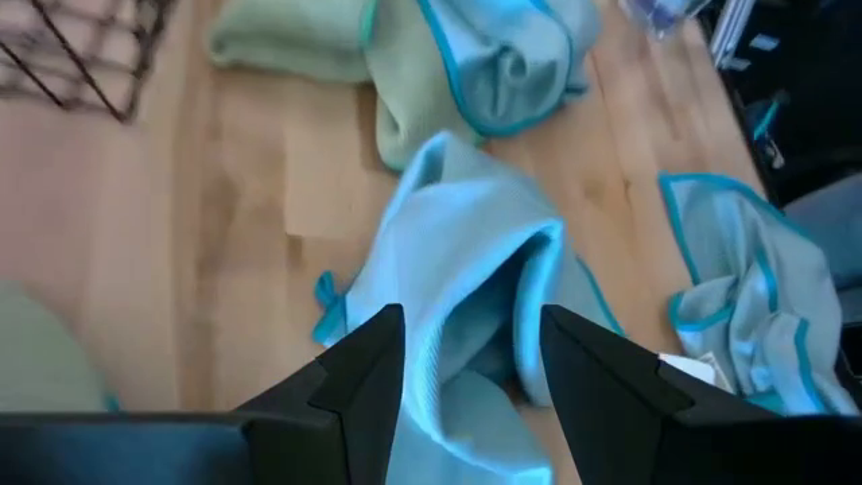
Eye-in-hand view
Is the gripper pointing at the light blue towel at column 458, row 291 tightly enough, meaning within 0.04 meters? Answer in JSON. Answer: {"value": true}
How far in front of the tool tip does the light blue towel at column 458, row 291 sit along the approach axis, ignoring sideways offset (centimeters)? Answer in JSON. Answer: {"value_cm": 5.3}
